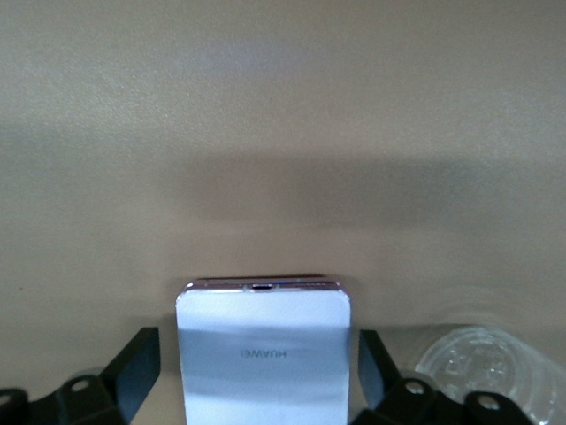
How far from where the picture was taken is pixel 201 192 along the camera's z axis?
0.150 metres

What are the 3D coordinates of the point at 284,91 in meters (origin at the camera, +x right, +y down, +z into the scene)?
(0.000, -0.051, 0.143)

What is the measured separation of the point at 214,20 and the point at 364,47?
0.062 meters

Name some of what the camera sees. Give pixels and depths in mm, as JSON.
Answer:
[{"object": "phone", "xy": [263, 350], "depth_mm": 149}]

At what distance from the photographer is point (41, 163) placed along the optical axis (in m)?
0.145

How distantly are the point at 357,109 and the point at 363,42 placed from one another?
1.05 inches

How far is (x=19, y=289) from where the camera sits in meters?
0.155

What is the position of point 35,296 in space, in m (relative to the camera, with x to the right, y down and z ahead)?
(-0.115, 0.038, 0.156)

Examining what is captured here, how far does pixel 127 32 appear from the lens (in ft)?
0.447

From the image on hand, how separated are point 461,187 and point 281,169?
0.081m

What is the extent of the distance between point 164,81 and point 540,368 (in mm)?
226

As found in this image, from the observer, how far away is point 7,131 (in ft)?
0.466

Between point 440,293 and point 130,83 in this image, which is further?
point 440,293

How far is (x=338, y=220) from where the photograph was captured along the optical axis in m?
0.155

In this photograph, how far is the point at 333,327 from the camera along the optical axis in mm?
149

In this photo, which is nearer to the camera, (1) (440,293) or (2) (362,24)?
(2) (362,24)

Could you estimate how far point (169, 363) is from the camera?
166 mm
